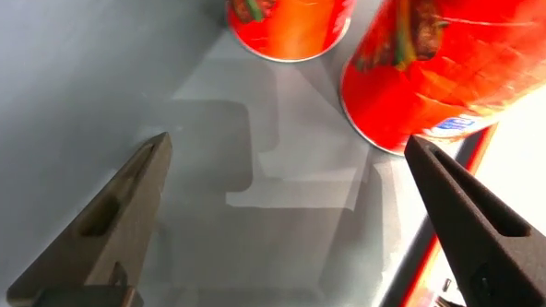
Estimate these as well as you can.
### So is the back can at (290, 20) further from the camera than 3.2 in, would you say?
Yes.

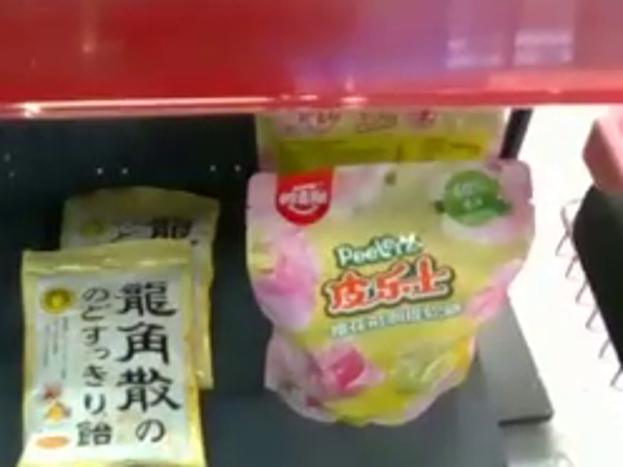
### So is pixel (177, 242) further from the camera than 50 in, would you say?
No.

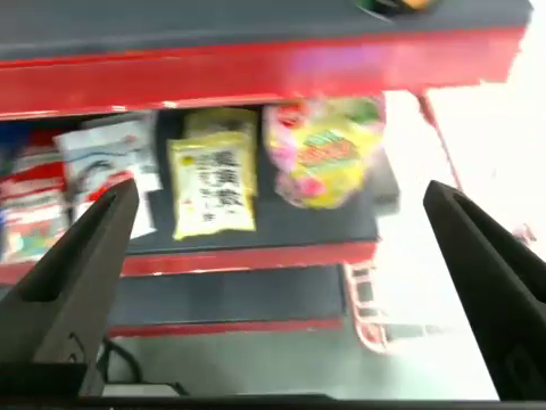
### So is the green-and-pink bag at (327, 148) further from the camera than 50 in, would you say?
No.

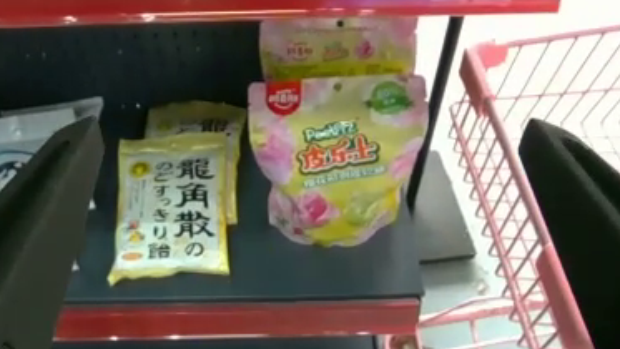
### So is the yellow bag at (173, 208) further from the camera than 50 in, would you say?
No.

